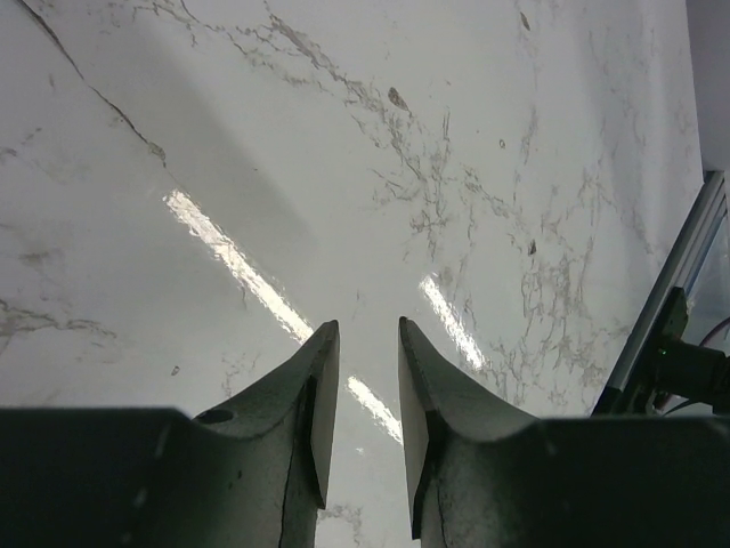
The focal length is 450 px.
In this image, the depth of pixel column 39, row 195 is roughly 14.0 cm.
In this image, the depth of pixel column 226, row 314 is roughly 18.6 cm.
In this image, the depth of pixel column 226, row 298 is roughly 18.5 cm.
In this image, the depth of pixel column 30, row 103 is roughly 13.5 cm.
